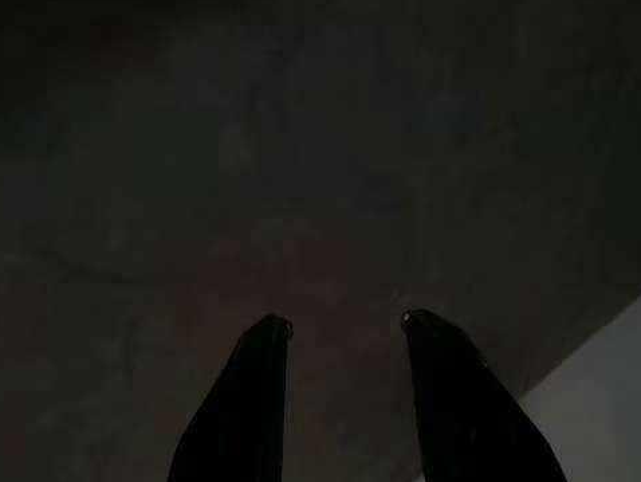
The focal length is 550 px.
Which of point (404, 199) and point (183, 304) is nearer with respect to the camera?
point (183, 304)

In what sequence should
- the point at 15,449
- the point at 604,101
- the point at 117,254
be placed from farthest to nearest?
the point at 604,101
the point at 15,449
the point at 117,254

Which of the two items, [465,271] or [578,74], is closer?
[578,74]

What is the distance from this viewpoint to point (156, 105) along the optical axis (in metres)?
0.16

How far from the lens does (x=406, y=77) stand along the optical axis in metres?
0.21

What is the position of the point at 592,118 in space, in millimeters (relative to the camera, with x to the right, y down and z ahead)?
(161, -72, 327)

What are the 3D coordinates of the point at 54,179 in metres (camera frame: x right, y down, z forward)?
(-0.077, -0.018, 0.155)

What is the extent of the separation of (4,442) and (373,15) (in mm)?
211

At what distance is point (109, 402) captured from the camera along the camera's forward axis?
226 mm

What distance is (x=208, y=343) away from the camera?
242 mm

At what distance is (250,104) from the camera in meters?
0.18

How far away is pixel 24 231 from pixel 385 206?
15.5 cm

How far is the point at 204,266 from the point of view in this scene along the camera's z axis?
0.21 metres

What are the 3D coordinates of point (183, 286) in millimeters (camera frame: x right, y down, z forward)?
(-54, 18, 212)

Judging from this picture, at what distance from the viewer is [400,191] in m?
0.26

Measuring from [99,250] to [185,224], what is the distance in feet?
0.10

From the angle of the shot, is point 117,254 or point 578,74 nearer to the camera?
point 117,254

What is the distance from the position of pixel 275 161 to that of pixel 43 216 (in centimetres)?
8.1

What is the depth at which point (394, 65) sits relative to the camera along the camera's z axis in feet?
0.68

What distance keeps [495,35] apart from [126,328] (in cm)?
19.1

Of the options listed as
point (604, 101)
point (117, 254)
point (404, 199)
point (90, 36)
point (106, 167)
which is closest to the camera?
point (90, 36)

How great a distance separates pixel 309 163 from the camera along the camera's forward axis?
212 mm

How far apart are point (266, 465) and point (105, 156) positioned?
0.388 feet
